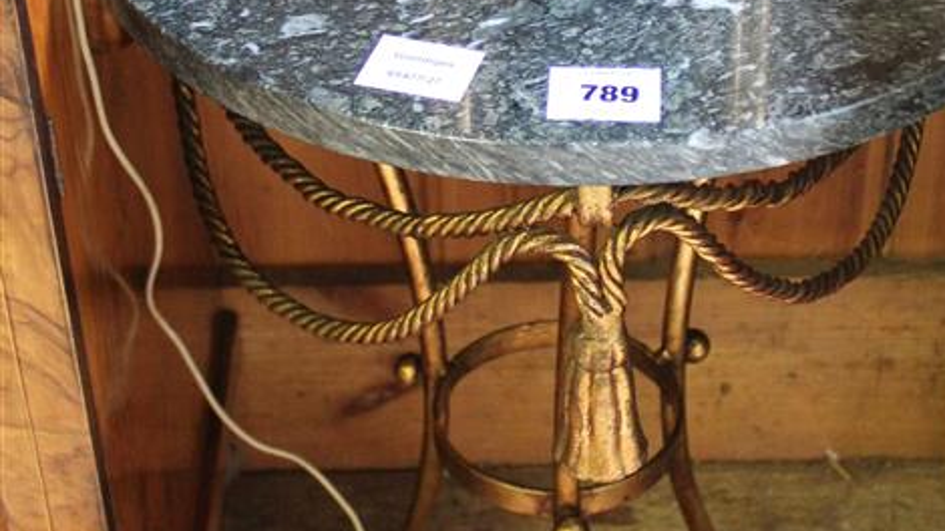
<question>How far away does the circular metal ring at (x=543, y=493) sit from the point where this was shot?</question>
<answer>About 5.1 feet.</answer>
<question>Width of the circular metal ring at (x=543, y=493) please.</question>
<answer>About 0.4 feet.</answer>
